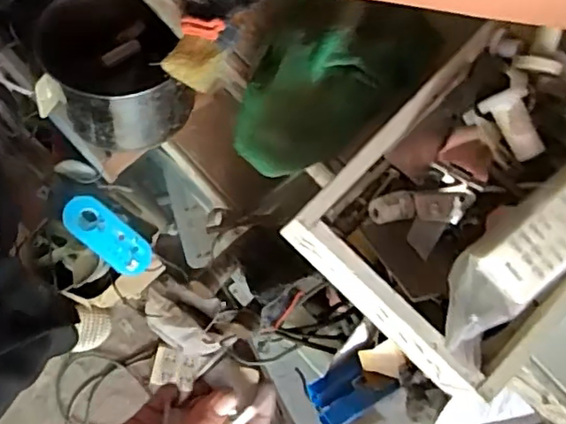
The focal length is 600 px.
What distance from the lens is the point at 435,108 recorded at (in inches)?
18.79

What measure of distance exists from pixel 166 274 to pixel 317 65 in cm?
87.9

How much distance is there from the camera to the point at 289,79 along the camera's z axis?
49.1 cm

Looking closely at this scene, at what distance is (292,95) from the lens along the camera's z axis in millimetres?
493

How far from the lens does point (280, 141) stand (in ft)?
1.671

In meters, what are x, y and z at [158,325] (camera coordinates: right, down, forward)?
(-0.265, 0.238, 1.240)

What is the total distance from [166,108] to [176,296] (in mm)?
647

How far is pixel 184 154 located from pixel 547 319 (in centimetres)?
60.0

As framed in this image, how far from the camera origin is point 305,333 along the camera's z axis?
0.729 metres

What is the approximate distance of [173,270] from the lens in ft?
4.131

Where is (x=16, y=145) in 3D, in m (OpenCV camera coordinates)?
(-0.529, -0.132, 1.125)

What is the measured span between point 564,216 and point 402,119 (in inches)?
4.90

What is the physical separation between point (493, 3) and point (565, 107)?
0.165 meters

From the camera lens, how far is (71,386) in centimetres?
126.0

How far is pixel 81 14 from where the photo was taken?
2.442 feet

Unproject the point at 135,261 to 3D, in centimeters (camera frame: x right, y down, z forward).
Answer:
(-28.0, 9.2, 109.8)

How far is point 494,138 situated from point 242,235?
13.16 inches

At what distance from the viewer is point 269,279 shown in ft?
2.193
